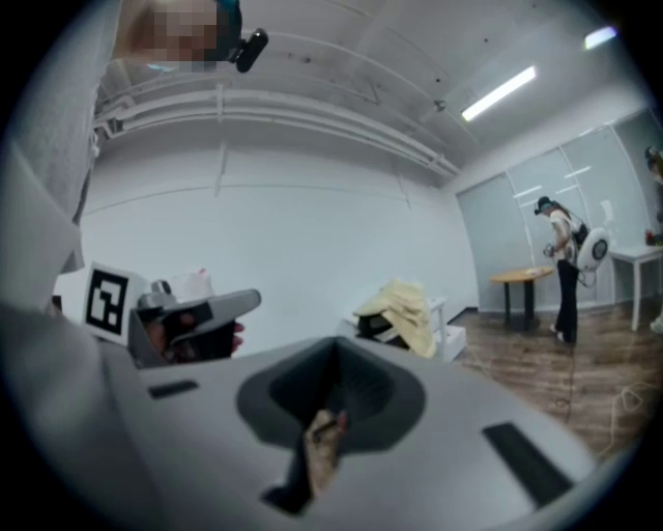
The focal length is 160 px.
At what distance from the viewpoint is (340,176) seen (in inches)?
71.00

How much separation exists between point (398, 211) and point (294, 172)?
4.818ft

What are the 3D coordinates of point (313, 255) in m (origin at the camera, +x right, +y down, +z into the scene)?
(-0.225, -0.048, 1.479)

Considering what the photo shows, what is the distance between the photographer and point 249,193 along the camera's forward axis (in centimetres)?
132.6

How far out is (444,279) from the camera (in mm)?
2294

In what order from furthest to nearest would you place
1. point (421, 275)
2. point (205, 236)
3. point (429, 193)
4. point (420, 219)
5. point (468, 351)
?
point (429, 193) → point (420, 219) → point (421, 275) → point (468, 351) → point (205, 236)

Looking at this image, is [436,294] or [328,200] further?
[436,294]

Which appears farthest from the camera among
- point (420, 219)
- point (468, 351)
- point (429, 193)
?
point (429, 193)

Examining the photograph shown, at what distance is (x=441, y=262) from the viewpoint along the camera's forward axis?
2.32m

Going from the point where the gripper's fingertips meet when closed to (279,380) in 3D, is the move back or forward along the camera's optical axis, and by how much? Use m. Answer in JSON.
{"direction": "back", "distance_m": 0.052}

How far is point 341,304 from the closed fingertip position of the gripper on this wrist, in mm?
1454

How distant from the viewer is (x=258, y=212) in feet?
4.38

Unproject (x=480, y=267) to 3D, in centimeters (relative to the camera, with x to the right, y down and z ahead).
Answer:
(267.5, 12.1, 230.7)

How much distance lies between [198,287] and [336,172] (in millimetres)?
1858

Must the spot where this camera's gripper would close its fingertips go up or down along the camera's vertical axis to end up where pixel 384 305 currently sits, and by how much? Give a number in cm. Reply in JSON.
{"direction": "down", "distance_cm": 10.4}

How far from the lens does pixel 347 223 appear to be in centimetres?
170.0

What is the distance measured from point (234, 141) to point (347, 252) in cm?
185.2

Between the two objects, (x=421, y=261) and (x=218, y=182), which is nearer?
(x=218, y=182)

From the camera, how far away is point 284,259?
4.475ft

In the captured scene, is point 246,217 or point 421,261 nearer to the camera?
point 246,217

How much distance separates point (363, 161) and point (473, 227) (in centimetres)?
237.0

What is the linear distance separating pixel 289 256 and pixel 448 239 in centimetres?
276.7

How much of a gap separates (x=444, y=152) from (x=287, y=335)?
13.800 ft

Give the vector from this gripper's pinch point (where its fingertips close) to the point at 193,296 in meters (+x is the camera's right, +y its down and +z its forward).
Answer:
(-1.007, 0.197, 0.750)

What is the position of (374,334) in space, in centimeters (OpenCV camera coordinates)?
(15.2, 29.8, 58.6)

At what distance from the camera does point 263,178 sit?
1.41m

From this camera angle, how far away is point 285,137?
161.9 cm
